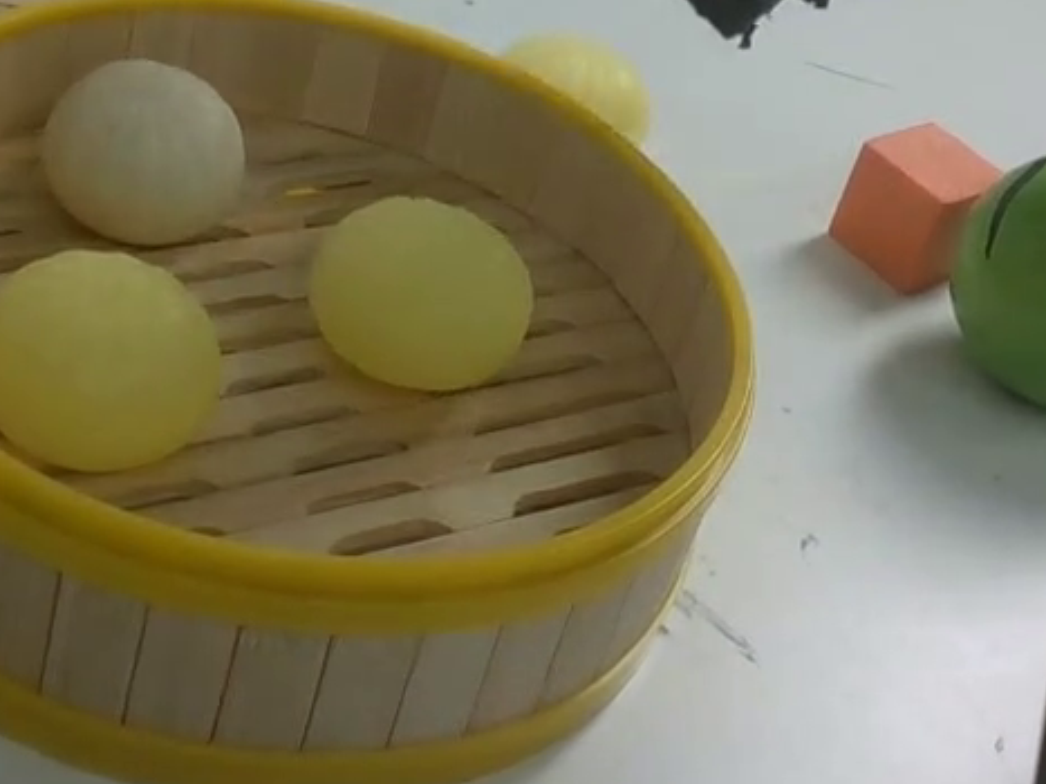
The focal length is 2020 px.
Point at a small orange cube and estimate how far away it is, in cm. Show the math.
Pixel: (921, 175)
Edge pixels: (874, 271), (946, 130)
Size in pixels = sqrt((946 - 874)^2 + (271 - 130)^2) = 158 px
Physical size ≈ 5.3 cm
Distance = focal length * physical size / size in pixels = 2020 * 5.3 / 158 = 67.8 cm
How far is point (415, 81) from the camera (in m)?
0.564
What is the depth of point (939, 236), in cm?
64.1
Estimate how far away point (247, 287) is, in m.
0.533
